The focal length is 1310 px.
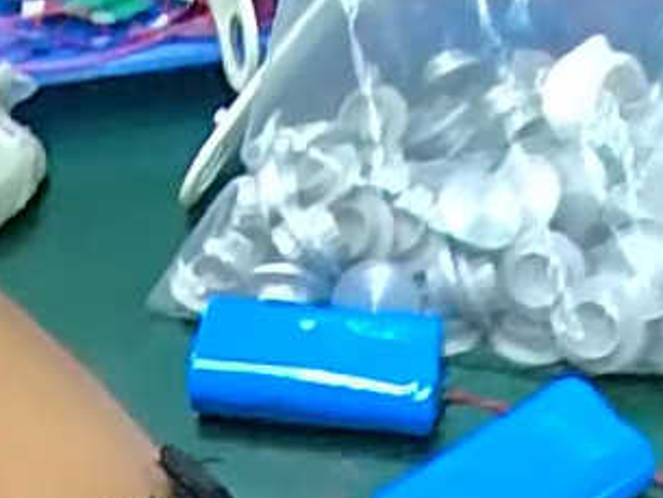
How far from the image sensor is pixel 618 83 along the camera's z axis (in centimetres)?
40.9

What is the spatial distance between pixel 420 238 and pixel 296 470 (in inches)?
2.94

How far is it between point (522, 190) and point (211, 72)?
0.126 meters

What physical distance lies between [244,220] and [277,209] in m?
0.011

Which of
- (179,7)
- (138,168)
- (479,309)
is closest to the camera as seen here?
(479,309)

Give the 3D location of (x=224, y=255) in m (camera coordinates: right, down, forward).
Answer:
(-0.032, 0.002, 0.387)

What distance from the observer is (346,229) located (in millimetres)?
384

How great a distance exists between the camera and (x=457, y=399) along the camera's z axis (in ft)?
1.203

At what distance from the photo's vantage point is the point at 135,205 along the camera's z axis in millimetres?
408

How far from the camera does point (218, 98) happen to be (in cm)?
43.9

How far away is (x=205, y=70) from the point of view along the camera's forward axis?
45.0 centimetres

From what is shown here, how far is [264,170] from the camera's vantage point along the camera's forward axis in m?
0.385

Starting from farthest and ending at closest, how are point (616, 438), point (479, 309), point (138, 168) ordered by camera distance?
point (138, 168), point (479, 309), point (616, 438)

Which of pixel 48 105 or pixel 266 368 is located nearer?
pixel 266 368

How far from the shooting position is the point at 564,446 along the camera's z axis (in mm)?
336

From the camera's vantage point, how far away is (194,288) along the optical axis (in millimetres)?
392

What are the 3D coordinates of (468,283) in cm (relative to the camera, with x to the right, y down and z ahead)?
(3.9, 1.0, 37.4)

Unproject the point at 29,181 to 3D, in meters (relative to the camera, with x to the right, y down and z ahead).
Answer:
(-0.096, -0.021, 0.415)

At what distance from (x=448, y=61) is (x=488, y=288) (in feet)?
0.298

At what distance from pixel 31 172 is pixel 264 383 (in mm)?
115

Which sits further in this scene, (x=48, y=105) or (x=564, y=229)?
(x=48, y=105)
